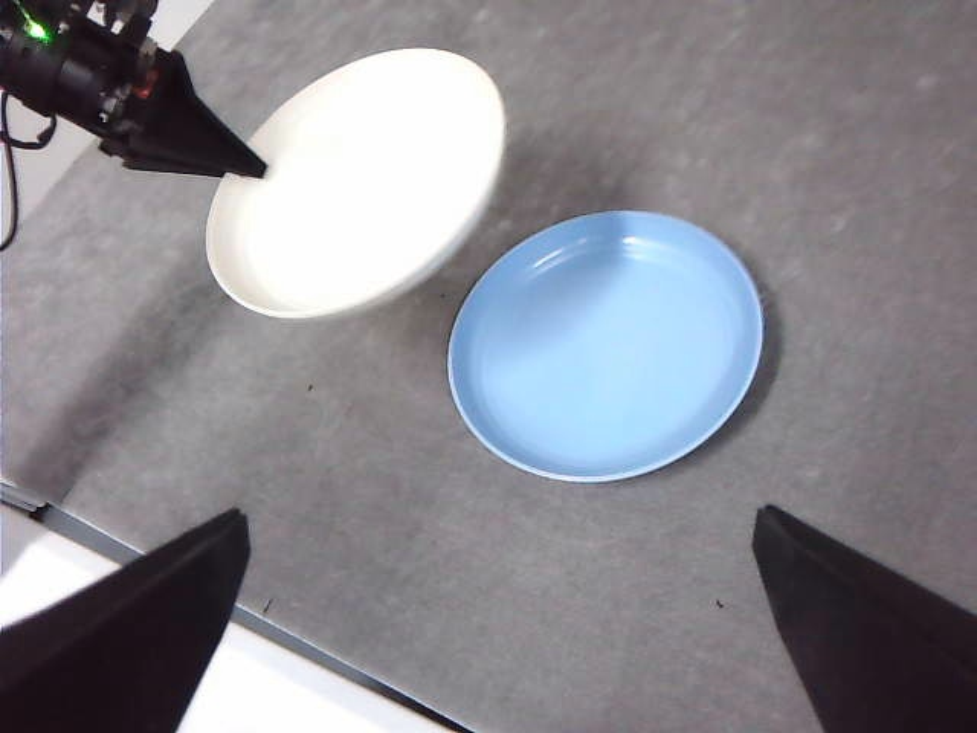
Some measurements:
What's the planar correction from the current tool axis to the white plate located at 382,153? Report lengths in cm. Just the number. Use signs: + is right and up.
(-7.5, 3.9)
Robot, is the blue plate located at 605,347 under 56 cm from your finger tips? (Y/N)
Y.
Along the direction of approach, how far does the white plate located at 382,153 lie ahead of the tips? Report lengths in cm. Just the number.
35.0
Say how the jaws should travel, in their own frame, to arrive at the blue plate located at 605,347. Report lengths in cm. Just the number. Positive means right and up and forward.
(6.8, -8.1, 32.1)
